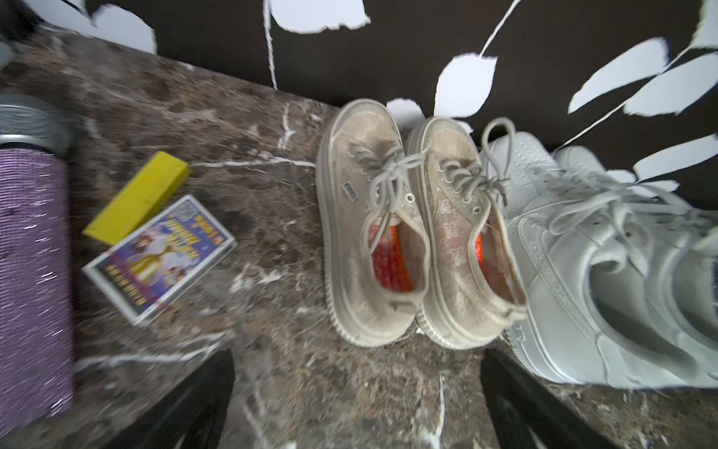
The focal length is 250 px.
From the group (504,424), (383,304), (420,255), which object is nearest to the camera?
(504,424)

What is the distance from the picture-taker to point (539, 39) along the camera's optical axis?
0.272 metres

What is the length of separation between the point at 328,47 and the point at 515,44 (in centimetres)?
21.0

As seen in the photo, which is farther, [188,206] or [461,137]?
[461,137]

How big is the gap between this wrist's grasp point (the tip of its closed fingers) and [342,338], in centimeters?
14.8

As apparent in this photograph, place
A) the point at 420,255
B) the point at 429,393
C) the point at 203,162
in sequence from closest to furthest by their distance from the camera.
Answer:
the point at 420,255 → the point at 429,393 → the point at 203,162

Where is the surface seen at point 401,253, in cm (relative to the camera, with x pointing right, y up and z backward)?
(4.6, -3.1, -23.8)

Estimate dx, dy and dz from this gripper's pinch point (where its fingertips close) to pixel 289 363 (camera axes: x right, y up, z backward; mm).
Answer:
(-54, -66, -119)

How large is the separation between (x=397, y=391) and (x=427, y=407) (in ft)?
0.099

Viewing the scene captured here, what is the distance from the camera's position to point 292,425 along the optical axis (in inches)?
7.82

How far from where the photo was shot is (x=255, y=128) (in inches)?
11.86

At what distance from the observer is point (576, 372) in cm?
21.9

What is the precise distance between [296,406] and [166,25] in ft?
1.324

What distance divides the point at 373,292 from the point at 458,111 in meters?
0.291

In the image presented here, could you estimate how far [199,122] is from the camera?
286 millimetres

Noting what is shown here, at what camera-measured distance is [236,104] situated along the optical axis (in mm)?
308

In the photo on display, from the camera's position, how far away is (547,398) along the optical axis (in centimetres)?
6.8

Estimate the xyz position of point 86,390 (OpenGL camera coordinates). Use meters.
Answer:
(-0.189, -0.115, -0.179)

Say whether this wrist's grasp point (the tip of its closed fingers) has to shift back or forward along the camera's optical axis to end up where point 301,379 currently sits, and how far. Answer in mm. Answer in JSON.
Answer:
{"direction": "forward", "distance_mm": 117}

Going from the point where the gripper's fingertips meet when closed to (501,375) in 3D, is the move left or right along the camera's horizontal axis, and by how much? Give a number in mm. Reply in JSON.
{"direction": "right", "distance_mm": 49}

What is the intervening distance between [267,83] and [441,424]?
414 millimetres

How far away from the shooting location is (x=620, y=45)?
0.881 feet

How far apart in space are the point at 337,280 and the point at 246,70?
288mm

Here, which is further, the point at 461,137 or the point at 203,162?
the point at 461,137

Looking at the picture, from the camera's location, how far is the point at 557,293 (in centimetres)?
22.3

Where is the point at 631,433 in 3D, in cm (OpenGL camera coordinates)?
(29.2, -21.1, -26.3)

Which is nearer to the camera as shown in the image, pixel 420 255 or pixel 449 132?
pixel 420 255
